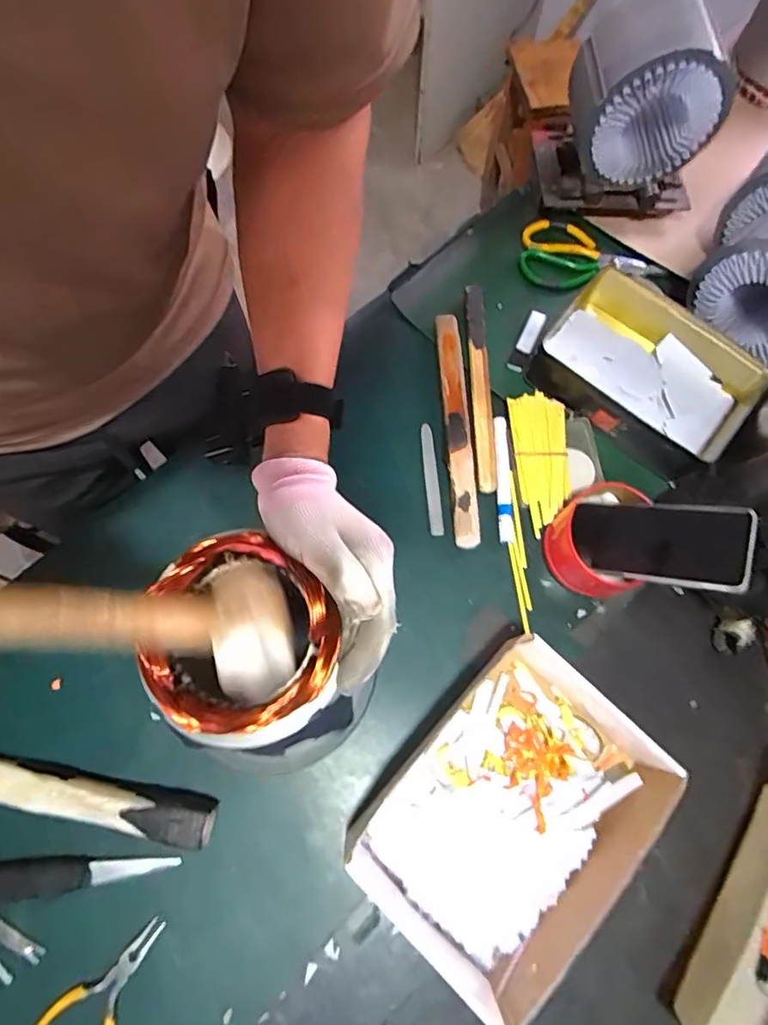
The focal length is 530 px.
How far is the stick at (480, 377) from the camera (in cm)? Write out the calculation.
Endpoints: (472, 285), (488, 494)
Real span: about 24.1 cm
Span in pixels = sqrt((488 - 472)^2 + (494 - 285)^2) = 210 px
Distance from the camera = focal length * real span / span in pixels = 530 * 24.1 / 210 = 60.8 cm
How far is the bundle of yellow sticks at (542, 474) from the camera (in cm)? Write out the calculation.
Endpoints: (524, 394), (540, 537)
Real span: about 15.8 cm
Span in pixels = sqrt((540 - 524)^2 + (537 - 394)^2) = 144 px
Distance from the camera = focal length * real span / span in pixels = 530 * 15.8 / 144 = 58.2 cm
